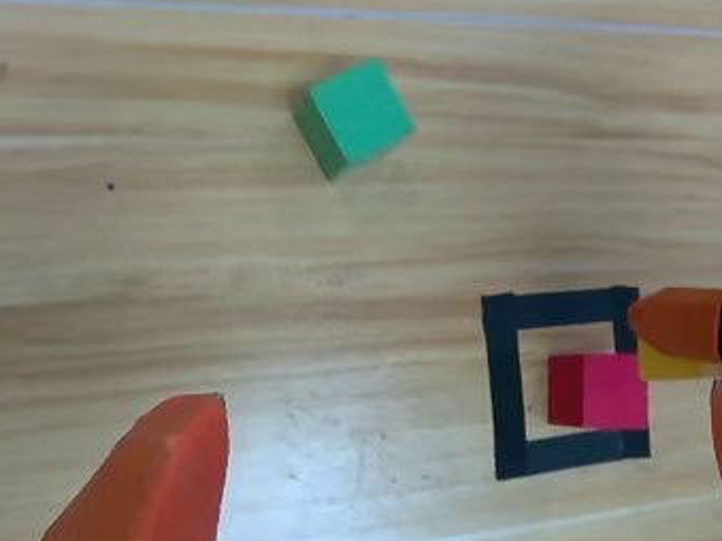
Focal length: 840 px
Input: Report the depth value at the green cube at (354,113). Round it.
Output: 40 centimeters
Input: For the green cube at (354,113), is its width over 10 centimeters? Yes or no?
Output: no
